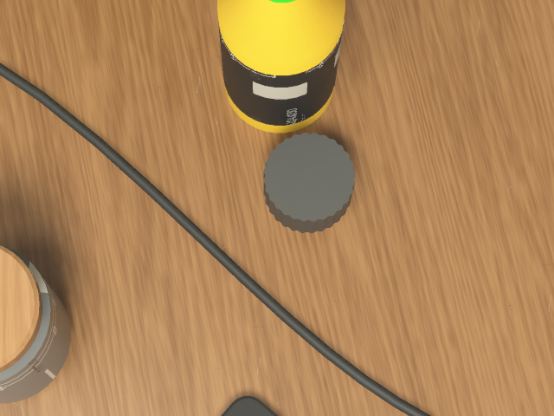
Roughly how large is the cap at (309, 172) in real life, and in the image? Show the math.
Real size ≈ 5.4 cm
Edge pixels: (309, 133), (309, 231)
Size in the image = 231 - 133 = 98 px
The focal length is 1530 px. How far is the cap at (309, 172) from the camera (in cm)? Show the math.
Distance from the camera = focal length × real size / size in the image = 1530 × 5.4 / 98 = 84.3 cm
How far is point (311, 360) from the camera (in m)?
0.830
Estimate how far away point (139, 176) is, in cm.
84.8
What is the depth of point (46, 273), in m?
0.841
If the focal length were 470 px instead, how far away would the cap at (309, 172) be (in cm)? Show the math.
Distance from the camera = focal length × real size / size in the image = 470 × 5.4 / 98 = 25.9 cm
